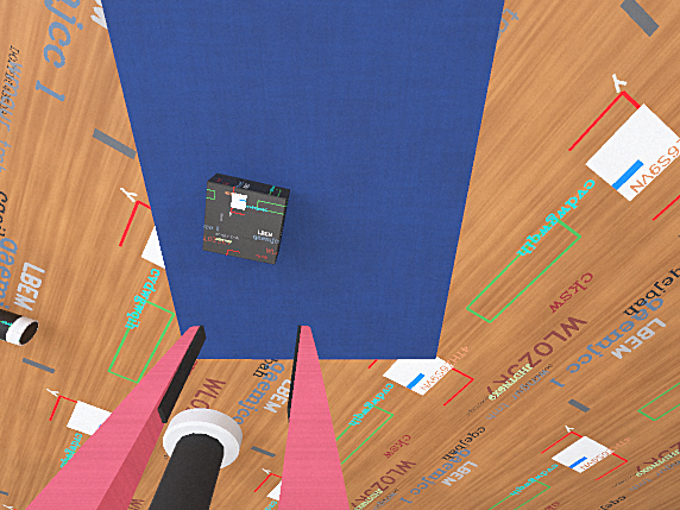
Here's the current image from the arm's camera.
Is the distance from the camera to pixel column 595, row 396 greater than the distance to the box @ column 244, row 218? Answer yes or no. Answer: Yes
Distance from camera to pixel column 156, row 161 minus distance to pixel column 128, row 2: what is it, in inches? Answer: 1.8
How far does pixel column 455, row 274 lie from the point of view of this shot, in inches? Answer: 13.0
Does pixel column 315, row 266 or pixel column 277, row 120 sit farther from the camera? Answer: pixel column 315, row 266
